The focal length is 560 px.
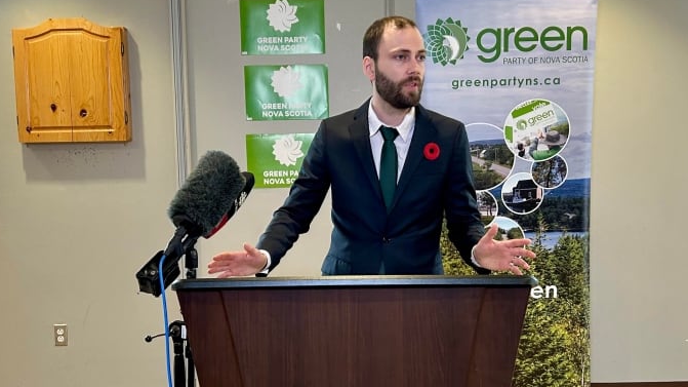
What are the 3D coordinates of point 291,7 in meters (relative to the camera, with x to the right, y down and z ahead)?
(-0.29, -1.01, 3.02)

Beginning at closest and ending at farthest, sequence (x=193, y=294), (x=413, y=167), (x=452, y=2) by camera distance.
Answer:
(x=193, y=294), (x=413, y=167), (x=452, y=2)

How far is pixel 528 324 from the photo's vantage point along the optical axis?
299 cm

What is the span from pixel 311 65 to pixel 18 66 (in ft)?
5.12

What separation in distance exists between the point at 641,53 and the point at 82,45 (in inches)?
121

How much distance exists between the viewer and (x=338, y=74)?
3080mm

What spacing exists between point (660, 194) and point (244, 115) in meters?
2.40

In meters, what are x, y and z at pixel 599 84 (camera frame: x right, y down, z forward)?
(1.44, -0.61, 3.13)

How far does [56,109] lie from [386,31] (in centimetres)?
214

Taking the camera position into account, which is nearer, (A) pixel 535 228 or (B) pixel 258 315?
(B) pixel 258 315

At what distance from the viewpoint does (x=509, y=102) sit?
9.64ft

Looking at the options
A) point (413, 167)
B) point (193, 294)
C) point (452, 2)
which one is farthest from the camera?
point (452, 2)

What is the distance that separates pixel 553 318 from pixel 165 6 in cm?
270

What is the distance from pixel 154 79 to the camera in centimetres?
310

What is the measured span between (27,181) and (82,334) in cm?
92

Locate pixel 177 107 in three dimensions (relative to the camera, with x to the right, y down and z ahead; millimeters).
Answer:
(-913, -473, 3057)

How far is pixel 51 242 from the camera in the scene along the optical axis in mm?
3167

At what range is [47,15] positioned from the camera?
305cm

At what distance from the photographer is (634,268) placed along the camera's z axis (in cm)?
321

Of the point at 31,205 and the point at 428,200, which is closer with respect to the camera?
the point at 428,200

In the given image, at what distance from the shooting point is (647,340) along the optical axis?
3.25 metres

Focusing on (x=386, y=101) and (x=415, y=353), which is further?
(x=386, y=101)

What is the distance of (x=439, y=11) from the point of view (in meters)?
2.88
